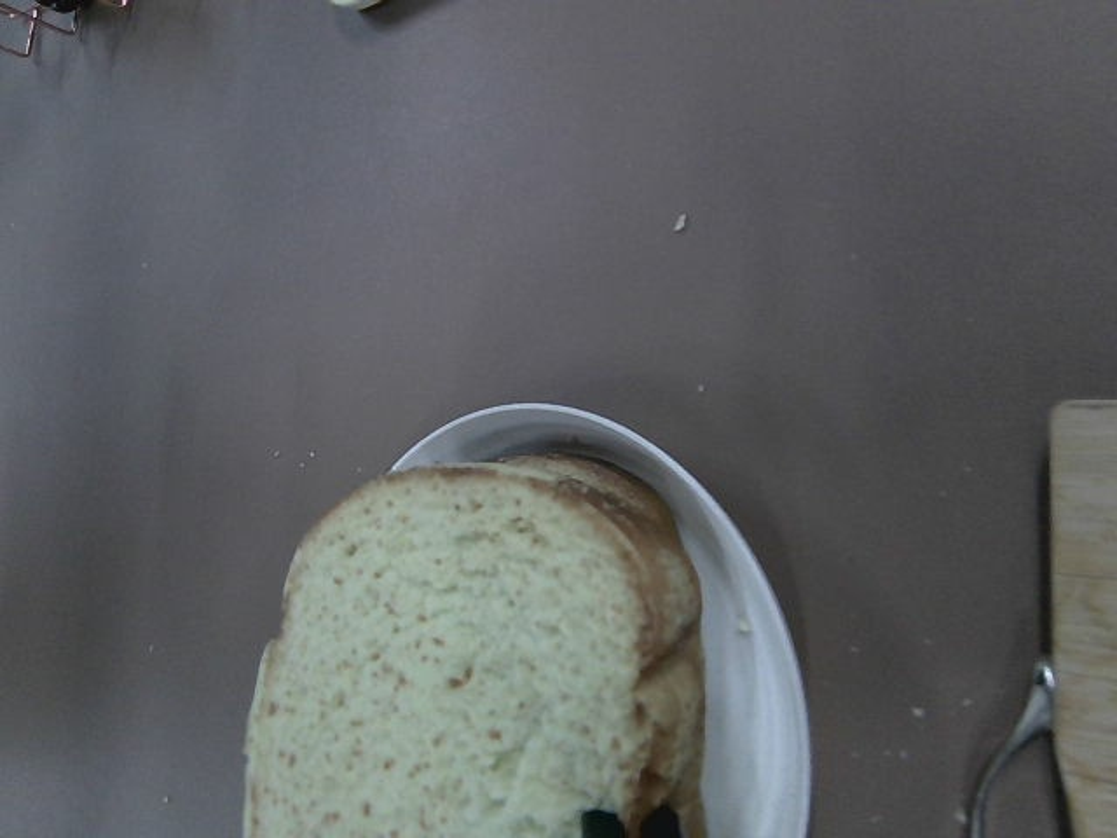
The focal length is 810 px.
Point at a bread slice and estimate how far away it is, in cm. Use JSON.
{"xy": [482, 664], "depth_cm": 15.9}
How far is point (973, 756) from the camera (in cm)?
21.4
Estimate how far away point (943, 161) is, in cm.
23.5
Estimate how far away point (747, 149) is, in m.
0.272
